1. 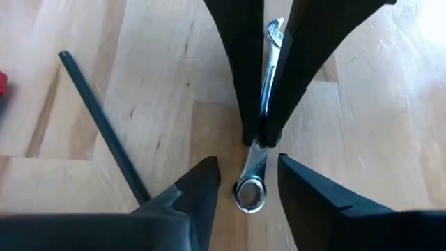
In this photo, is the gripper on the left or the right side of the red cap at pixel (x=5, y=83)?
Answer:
right
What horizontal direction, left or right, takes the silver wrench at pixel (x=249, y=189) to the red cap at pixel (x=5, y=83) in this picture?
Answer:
left
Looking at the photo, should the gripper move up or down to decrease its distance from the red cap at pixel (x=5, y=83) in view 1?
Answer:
up
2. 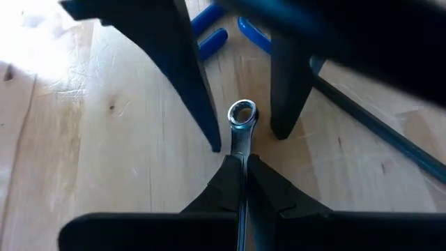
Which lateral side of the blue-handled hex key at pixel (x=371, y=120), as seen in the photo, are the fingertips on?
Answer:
left
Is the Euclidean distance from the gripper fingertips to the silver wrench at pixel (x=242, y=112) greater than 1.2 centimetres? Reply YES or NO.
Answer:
YES
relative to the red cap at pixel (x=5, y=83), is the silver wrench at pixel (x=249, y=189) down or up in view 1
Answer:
down
